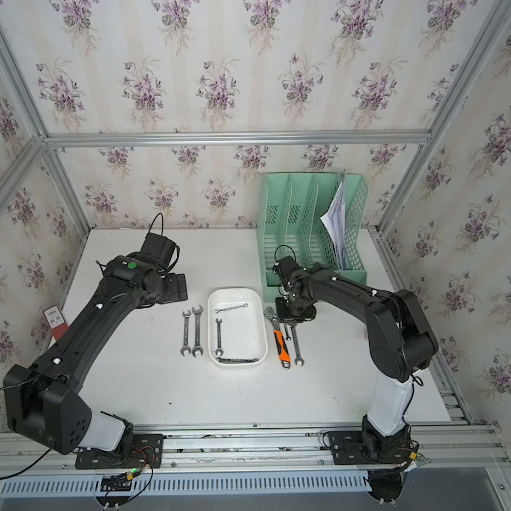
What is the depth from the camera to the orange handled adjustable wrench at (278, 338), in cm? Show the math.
Physical size ≈ 19.1 cm
Edges: (269, 307), (288, 368)
Size in the image = √((288 − 269)² + (368 − 307)²) = 64 px
Focal length ≈ 310 px
Distance from the camera = focal length × physical size ÷ size in the image = 310 × 19.1 ÷ 64 = 92.5 cm
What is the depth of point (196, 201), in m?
1.175
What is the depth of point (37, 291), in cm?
96.7
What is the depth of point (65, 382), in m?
0.412
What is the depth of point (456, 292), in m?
0.909
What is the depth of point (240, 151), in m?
1.038
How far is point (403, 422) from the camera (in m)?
0.633
